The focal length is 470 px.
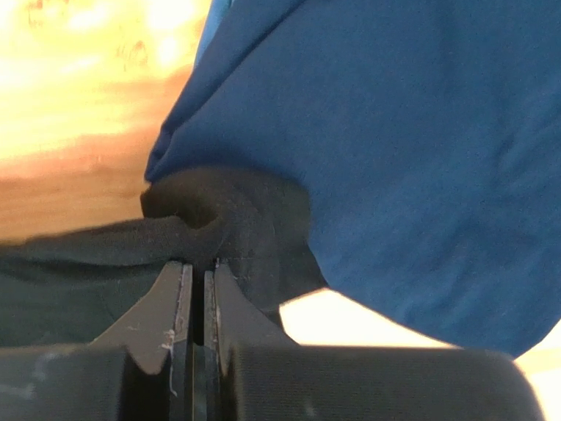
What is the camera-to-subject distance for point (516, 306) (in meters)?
0.26

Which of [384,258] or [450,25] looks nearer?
[450,25]

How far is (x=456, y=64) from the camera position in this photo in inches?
9.28

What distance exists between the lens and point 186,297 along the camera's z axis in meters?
0.10

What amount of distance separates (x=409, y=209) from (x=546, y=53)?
0.09m

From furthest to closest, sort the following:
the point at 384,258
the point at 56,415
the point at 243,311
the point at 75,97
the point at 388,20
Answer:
the point at 75,97, the point at 384,258, the point at 388,20, the point at 243,311, the point at 56,415

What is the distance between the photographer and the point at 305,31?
223 millimetres

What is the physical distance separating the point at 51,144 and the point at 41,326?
11.8 cm

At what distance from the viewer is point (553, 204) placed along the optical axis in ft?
0.84

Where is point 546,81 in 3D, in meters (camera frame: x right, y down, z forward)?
(0.122, -0.060, 0.242)

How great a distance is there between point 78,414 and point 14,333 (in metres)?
0.31

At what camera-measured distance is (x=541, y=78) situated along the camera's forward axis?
242 mm

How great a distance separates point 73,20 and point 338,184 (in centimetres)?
18.6

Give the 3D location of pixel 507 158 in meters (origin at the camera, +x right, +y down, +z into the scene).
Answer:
(0.110, -0.026, 0.254)

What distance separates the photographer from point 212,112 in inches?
8.79

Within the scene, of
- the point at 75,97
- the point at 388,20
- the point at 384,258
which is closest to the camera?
the point at 388,20

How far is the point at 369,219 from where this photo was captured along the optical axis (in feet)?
0.82

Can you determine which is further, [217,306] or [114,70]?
[114,70]

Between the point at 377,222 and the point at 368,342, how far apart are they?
0.14 metres

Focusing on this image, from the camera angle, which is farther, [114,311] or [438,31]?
[114,311]

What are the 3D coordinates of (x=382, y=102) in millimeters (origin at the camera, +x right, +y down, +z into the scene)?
(47, -51, 235)

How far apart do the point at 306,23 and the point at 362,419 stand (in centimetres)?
21.5

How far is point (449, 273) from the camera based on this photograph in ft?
0.85
